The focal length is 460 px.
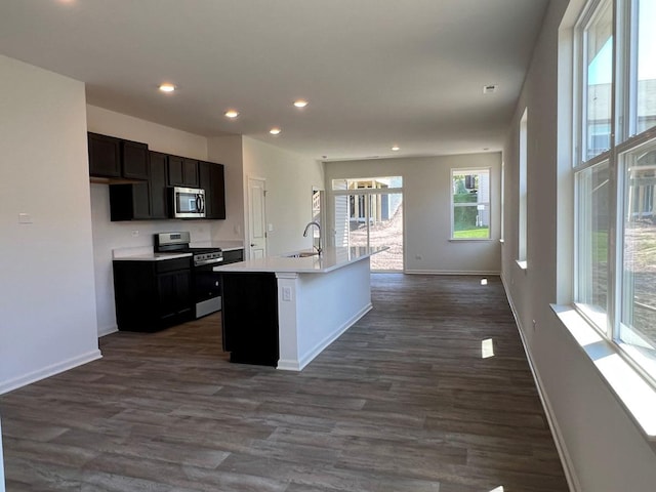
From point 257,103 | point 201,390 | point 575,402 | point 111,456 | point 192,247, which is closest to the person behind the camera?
point 575,402

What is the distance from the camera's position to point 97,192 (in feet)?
17.8

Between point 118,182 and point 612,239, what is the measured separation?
17.0 ft

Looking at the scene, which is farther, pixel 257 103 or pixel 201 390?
pixel 257 103

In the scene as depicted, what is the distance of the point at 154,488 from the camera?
228cm

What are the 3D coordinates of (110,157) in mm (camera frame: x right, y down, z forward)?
(-2363, -962, 5004)

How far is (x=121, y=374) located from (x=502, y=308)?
193 inches

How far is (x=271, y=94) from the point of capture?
509 cm

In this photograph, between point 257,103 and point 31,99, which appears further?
point 257,103

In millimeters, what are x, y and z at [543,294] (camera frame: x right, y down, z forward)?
(1542, 348, 3297)

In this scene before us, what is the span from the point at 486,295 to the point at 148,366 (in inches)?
210

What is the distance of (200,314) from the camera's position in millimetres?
6234

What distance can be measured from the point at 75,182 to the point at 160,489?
3.15 metres

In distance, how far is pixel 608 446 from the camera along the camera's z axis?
64.0 inches

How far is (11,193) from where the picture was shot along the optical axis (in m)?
3.76

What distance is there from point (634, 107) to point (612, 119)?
210 mm

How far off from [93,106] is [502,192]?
24.4 feet

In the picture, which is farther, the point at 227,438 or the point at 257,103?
the point at 257,103

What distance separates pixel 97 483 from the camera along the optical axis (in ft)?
7.68

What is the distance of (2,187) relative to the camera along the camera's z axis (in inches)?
145

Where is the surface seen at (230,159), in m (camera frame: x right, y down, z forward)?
(-1.57, -1.39, 7.39)

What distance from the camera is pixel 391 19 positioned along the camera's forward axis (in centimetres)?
323

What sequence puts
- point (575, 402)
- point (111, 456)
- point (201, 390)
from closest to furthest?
point (575, 402), point (111, 456), point (201, 390)
